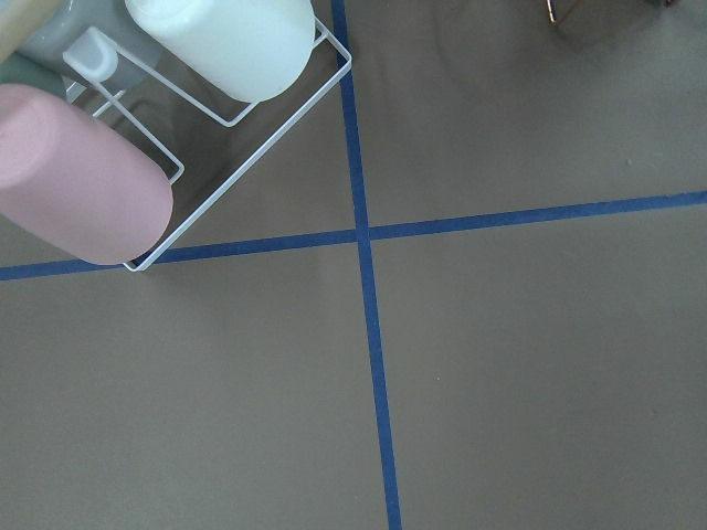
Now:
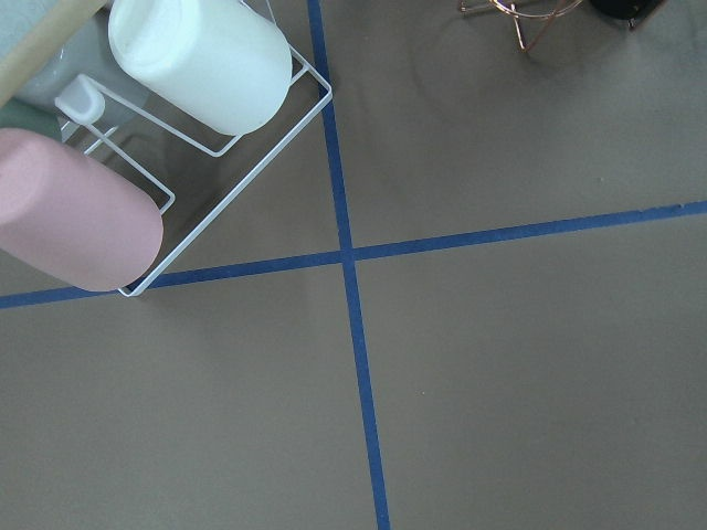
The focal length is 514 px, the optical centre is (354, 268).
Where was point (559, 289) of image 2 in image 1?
[581, 275]
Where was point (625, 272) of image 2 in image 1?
[650, 259]
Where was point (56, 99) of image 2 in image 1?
[65, 54]
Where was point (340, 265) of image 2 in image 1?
[355, 245]
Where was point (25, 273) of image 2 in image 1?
[26, 244]
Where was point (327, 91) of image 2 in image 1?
[346, 60]
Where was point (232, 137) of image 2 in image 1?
[247, 104]
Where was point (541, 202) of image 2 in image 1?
[566, 184]
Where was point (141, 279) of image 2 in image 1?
[148, 254]
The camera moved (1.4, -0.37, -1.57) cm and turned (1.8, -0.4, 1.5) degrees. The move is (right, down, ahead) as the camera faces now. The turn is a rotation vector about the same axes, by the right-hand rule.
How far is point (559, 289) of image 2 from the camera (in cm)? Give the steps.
Match in image 1: (581, 275)
Lens distortion: small
Without the rotation = (581, 275) rotated by (-1.8, 0.4, -1.5) degrees = (586, 285)
Disparity in x = 586 - 559 = 27 px
Pixels from centre = 586 - 354 = 232 px
Depth = (focal length × move right - pixels from centre × move ahead) / disparity = (514 × 1.4 - 232 × (-1.57)) / 27 = (719.6 - (-364.24)) / 27 = 1083.84 / 27 = 40.1 cm
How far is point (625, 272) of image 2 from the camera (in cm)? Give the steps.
Match in image 1: (650, 259)
Lens distortion: small
Without the rotation = (650, 259) rotated by (-1.8, 0.4, -1.5) degrees = (655, 267)
Disparity in x = 655 - 625 = 30 px
Pixels from centre = 655 - 354 = 301 px
Depth = (focal length × move right - pixels from centre × move ahead) / disparity = (514 × 1.4 - 301 × (-1.57)) / 30 = (719.6 - (-472.57)) / 30 = 1192.17 / 30 = 39.7 cm
